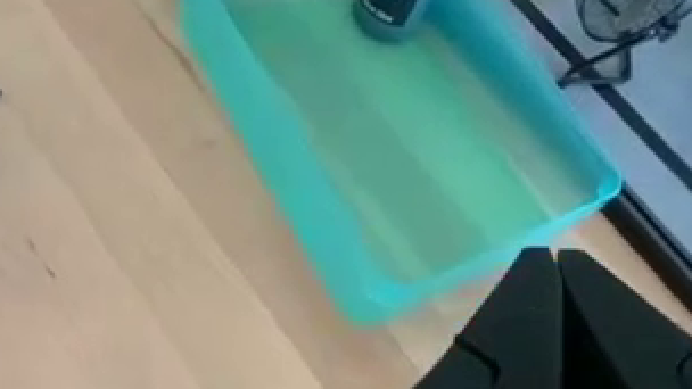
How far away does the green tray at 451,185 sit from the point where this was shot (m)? 0.481
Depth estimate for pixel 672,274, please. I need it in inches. 19.0
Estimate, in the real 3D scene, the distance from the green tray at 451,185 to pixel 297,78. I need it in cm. 12.2
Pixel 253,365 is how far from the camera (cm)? 38.3
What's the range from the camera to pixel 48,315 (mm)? 370
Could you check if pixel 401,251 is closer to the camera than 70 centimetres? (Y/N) Y.
